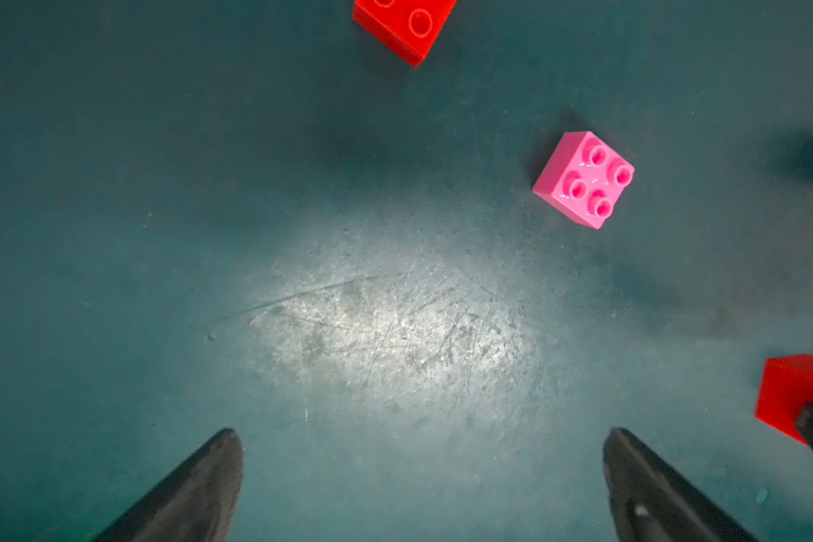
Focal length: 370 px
Question: Hand frame: the pink square brick's up/down offset from the tool axis, in millimetres? Just the number. Positive means down.
Answer: -40

Question: Side of the pink square brick with respect to the end effector: left or right?
Answer: right

Question: How far must the jaws travel forward to reach the level of the pink square brick, in millimetres? Just the number.
Answer: 100

